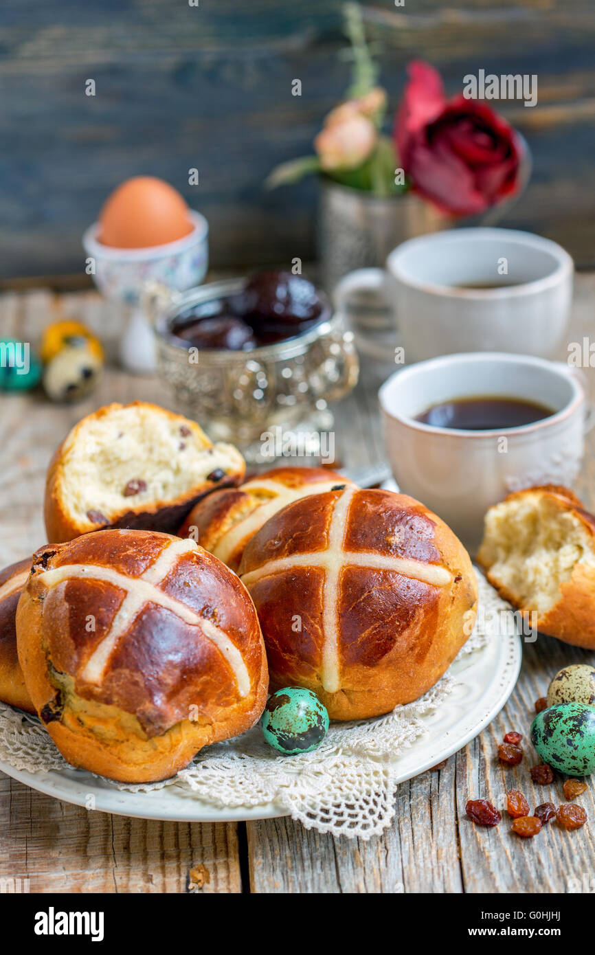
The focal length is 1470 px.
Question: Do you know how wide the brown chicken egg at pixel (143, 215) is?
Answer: 4.5 centimetres.

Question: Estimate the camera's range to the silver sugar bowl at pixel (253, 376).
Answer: 63.8 centimetres.

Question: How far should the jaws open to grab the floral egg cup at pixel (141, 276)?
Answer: 5.6 centimetres.

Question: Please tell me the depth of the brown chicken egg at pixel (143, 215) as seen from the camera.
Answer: 73.1 centimetres.

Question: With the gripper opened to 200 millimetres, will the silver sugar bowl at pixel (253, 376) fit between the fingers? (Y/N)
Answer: Y.

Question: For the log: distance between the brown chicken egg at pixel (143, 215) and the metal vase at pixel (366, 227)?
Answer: 11.3 centimetres.

